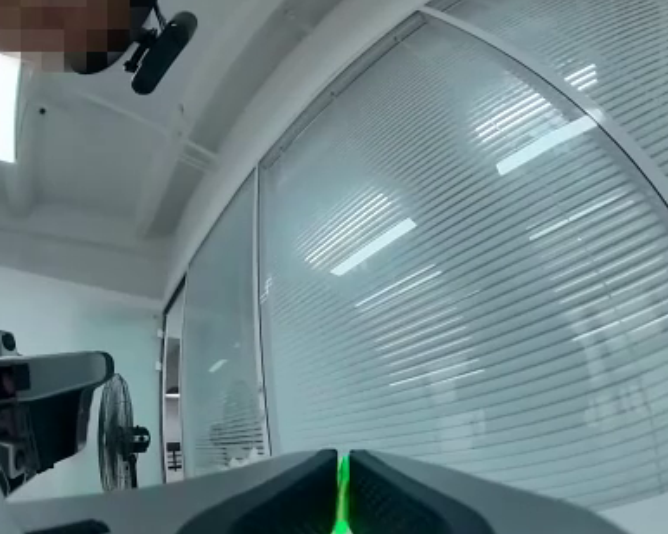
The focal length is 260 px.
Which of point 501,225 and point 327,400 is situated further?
point 327,400

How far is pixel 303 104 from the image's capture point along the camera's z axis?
3.936 feet

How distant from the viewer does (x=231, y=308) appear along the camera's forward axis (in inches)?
44.64

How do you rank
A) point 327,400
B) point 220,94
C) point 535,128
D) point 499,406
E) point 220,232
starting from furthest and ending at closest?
1. point 220,94
2. point 220,232
3. point 327,400
4. point 535,128
5. point 499,406

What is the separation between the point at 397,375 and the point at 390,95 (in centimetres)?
88.6

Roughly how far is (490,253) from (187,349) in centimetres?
165.4

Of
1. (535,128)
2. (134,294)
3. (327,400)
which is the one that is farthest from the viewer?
(134,294)

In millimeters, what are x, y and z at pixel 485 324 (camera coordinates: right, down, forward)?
(276, 95, 425)

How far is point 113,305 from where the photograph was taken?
6.900ft

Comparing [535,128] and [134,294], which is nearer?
[535,128]

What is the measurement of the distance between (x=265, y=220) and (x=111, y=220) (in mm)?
2646

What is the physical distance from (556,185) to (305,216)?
29.34 inches

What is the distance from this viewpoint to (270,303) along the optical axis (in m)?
0.926

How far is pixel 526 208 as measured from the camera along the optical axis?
1.419 feet

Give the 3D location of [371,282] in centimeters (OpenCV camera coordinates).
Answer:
(9.3, 3.7, 64.7)

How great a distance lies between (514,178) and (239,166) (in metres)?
1.550

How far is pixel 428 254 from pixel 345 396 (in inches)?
15.41

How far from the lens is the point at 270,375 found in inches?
31.47

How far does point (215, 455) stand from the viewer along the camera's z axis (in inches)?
36.47

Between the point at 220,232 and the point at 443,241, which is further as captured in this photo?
the point at 220,232

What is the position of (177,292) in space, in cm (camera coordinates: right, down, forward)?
(-142.0, 18.7, 217.5)

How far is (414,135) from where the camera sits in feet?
2.305

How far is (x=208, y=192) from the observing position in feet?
6.795
